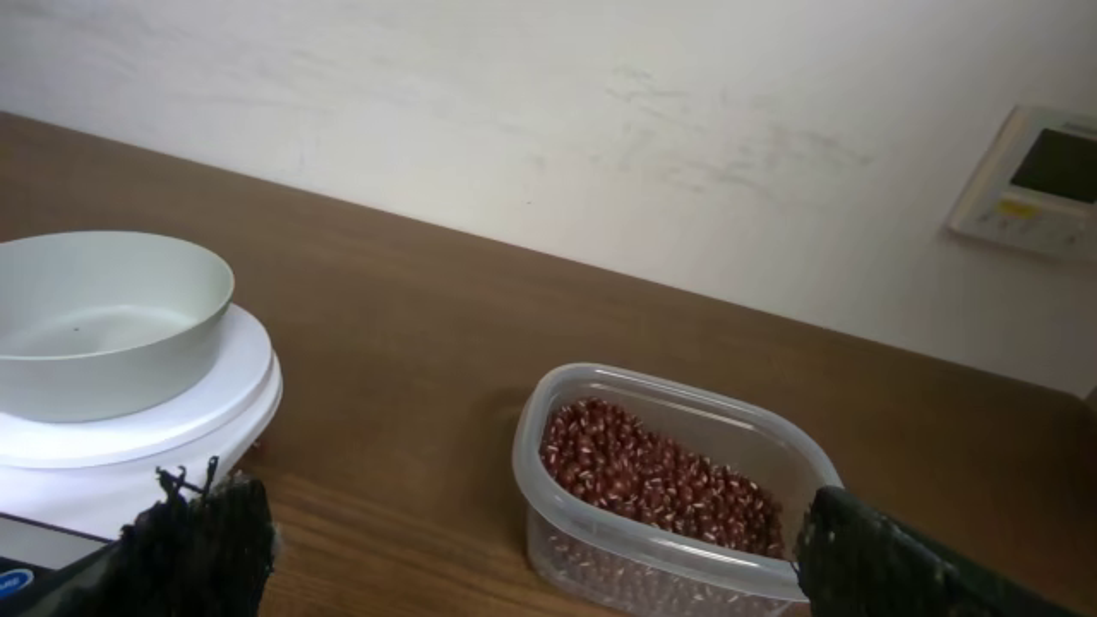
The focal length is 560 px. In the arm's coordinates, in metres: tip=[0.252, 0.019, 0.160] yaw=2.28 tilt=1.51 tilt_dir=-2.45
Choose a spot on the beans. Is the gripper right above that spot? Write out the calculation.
Beans: at (660, 477)
Going straight down, the gripper lands: below the image
Error right in the image ≈ 0.083 m
Error up in the image ≈ 0.138 m
Image right, in the arm's axes = (cos(yaw), sin(yaw)) = (cos(2.28), sin(2.28)) = (-0.651, 0.759)
Image up, in the arm's axes = (-sin(yaw), cos(yaw)) = (-0.759, -0.651)
Move = error right · image right + error up · image up = 0.083 · (-0.651, 0.759) + 0.138 · (-0.759, -0.651) = (-0.159, -0.027) m
New position = tip + move = (0.252, 0.019) + (-0.159, -0.027) = (0.093, -0.008) m
Distance to move = √((-0.159)² + (-0.027)²) = 0.161 m
Lined up (within 0.02 m)? 0.161 ≥ 0.02, so no
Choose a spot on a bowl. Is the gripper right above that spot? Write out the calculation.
Bowl: at (103, 323)
Going straight down, the gripper lands: below the image
Error right in the image ≈ -0.225 m
Error up in the image ≈ 0.197 m
Image right, in the arm's axes = (cos(yaw), sin(yaw)) = (cos(2.28), sin(2.28)) = (-0.651, 0.759)
Image up, in the arm's axes = (-sin(yaw), cos(yaw)) = (-0.759, -0.651)
Move = error right · image right + error up · image up = -0.225 · (-0.651, 0.759) + 0.197 · (-0.759, -0.651) = (-0.003, -0.299) m
New position = tip + move = (0.252, 0.019) + (-0.003, -0.299) = (0.249, -0.280) m
Distance to move = √((-0.003)² + (-0.299)²) = 0.299 m
Lined up (within 0.02 m)? 0.299 ≥ 0.02, so no
